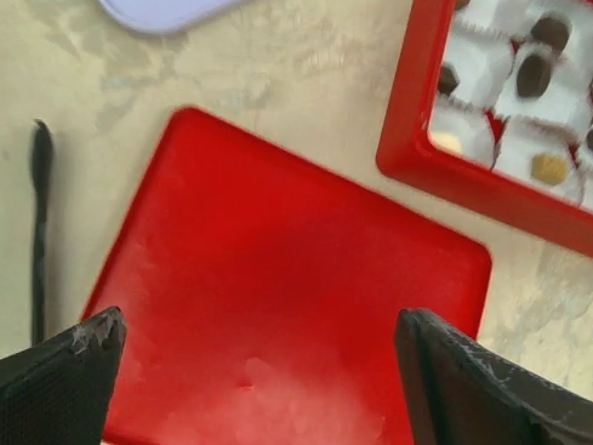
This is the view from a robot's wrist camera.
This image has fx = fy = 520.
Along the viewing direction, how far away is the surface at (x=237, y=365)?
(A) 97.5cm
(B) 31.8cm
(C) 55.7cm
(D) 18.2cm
B
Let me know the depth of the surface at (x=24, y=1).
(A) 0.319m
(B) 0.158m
A
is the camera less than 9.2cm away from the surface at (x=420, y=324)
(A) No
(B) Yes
A
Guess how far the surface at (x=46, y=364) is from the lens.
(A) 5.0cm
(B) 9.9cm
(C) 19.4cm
B
